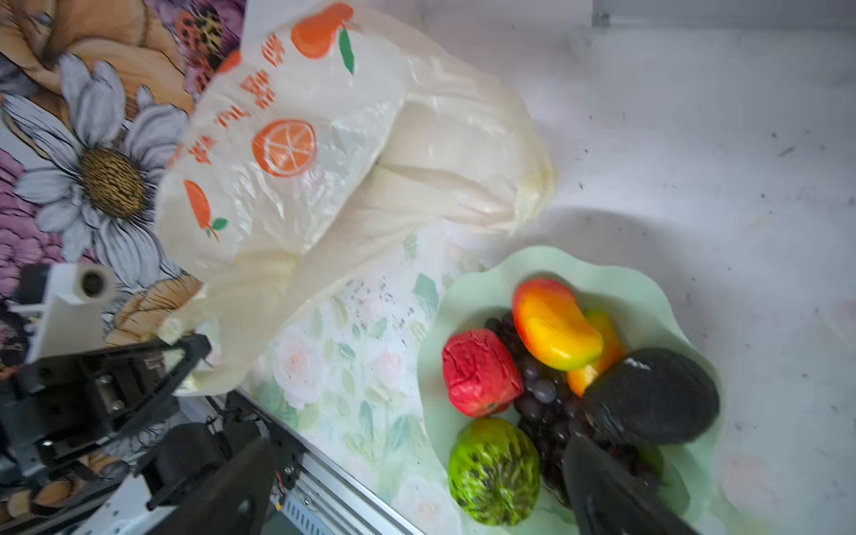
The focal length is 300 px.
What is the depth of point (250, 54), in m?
0.264
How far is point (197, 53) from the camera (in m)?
0.552
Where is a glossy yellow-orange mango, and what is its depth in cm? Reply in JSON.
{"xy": [554, 329], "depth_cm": 22.2}
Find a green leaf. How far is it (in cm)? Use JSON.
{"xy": [343, 34], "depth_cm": 22.7}
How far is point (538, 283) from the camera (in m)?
0.248
